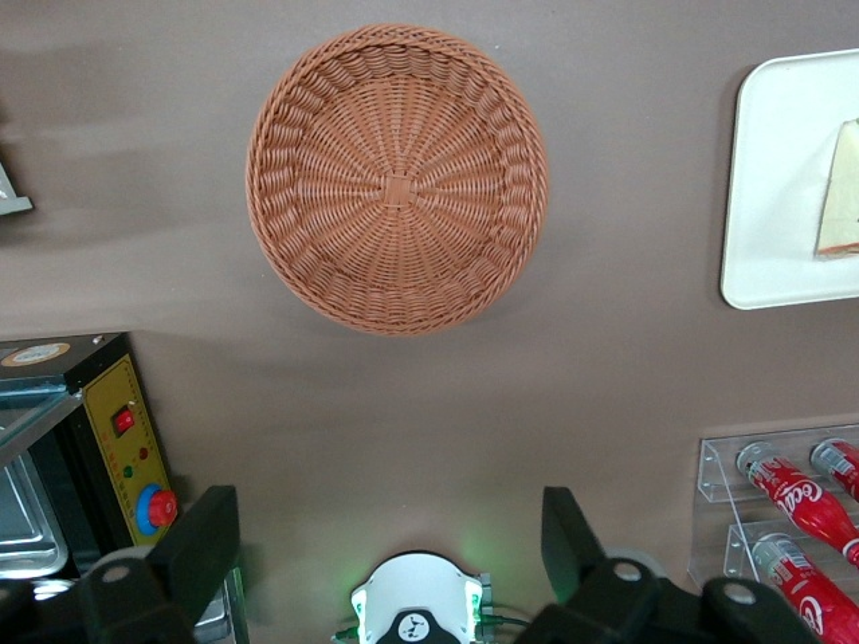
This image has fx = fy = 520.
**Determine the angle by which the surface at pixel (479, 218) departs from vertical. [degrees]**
85

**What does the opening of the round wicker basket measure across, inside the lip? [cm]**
28

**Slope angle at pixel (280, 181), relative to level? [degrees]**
54

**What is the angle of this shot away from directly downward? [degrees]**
20

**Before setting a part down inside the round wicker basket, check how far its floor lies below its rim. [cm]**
5

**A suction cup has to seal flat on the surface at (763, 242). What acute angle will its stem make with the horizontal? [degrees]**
90

